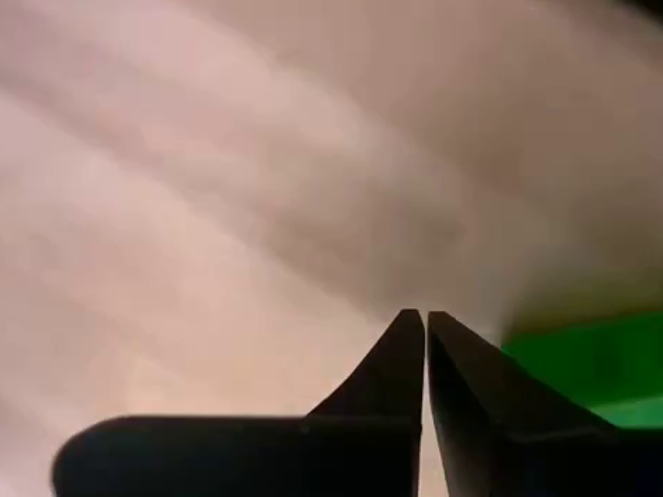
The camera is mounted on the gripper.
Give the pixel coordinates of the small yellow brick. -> No small yellow brick in this image.
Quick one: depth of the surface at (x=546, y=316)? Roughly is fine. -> ~5 inches.
